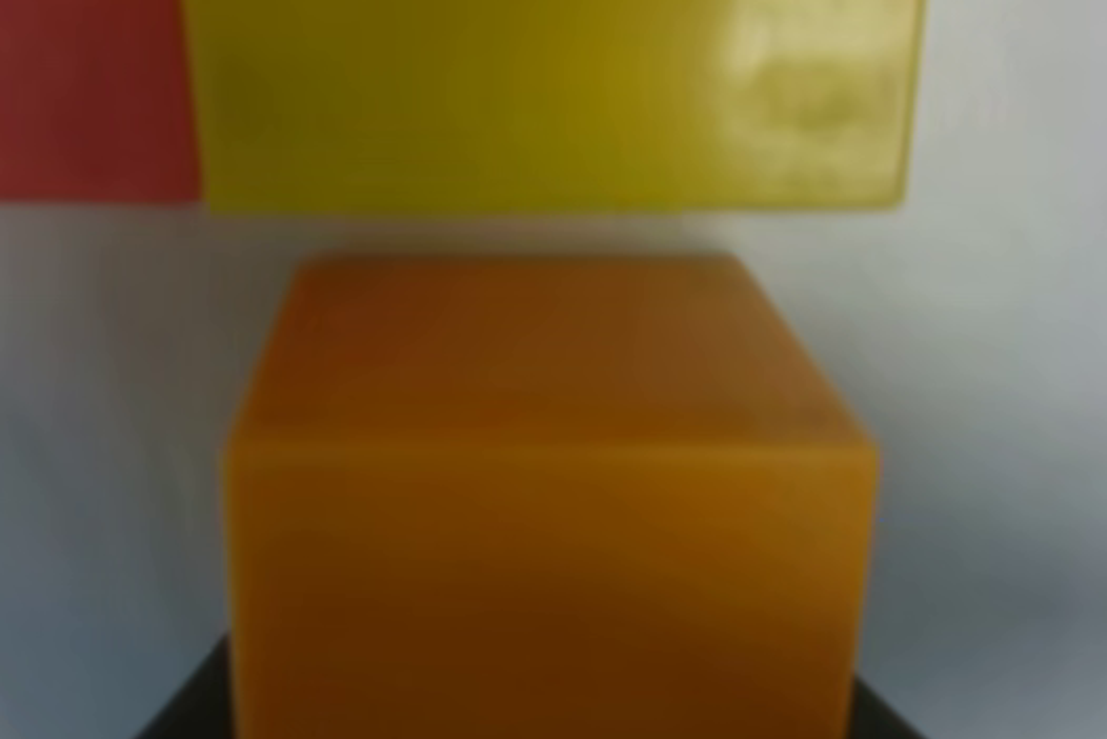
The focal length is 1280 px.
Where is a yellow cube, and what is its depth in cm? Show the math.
Position in the image: (544, 22)
Edges: (186, 30), (920, 30)
Span in the image = 920 − 186 = 734 px
Physical span ≈ 4.1 cm
Depth = focal length × physical span ÷ span in the image = 1280 × 4.1 ÷ 734 = 7.1 cm
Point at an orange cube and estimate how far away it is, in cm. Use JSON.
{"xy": [544, 542], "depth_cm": 7.9}
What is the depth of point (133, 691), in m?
0.134
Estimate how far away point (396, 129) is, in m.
0.074
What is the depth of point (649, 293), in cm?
10.3
